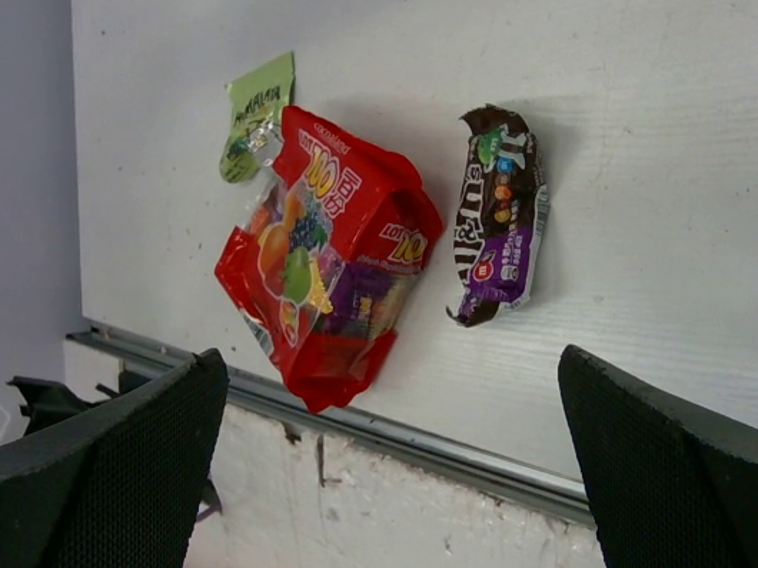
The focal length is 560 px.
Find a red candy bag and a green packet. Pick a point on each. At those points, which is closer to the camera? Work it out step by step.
Red candy bag: at (322, 269), depth ≈ 32.8 cm
Green packet: at (259, 95), depth ≈ 45.7 cm
Comparison: 32.8 < 45.7
Closer to the camera: red candy bag
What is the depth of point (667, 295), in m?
0.260
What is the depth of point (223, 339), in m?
0.522
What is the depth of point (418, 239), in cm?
33.2
